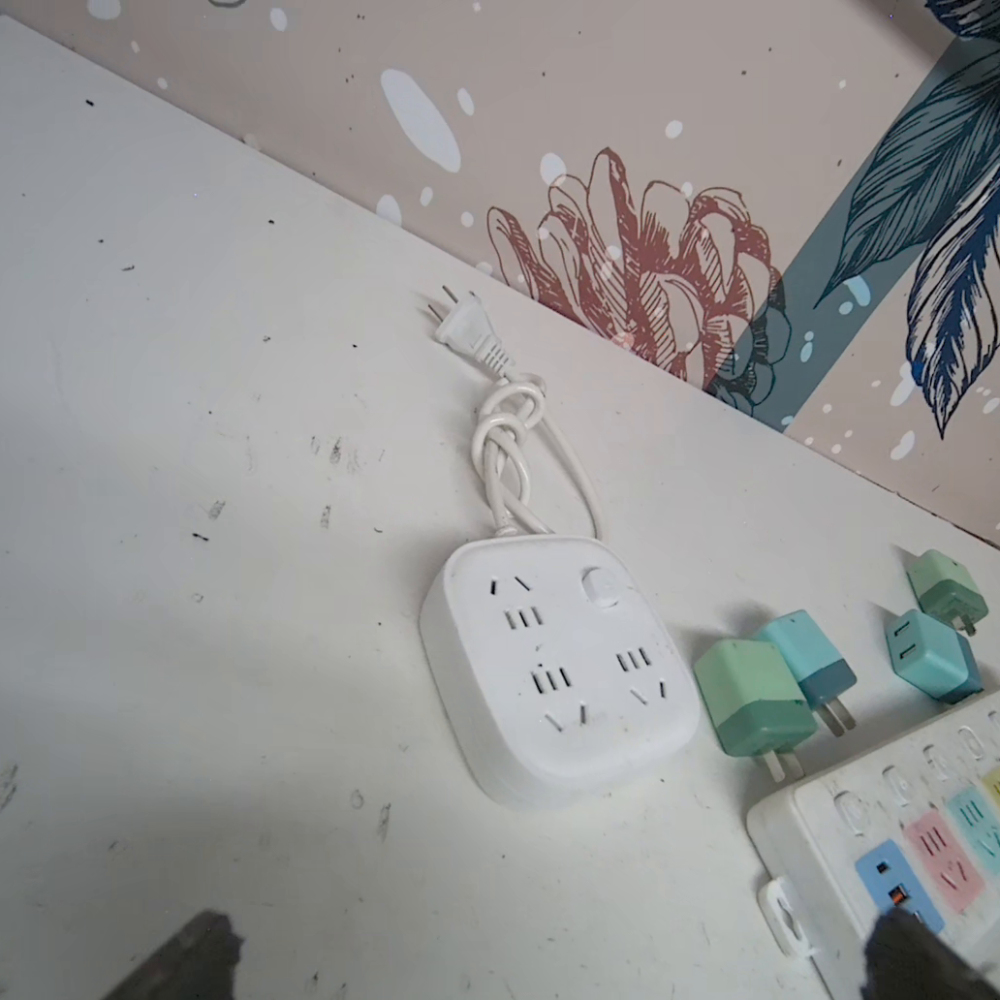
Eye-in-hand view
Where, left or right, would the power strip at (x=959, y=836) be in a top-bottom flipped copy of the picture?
right
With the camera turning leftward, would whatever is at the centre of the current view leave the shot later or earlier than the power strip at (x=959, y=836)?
later
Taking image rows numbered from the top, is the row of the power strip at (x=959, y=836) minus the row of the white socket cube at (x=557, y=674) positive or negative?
positive
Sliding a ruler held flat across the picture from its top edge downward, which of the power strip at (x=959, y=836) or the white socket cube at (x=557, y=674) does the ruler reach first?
the white socket cube
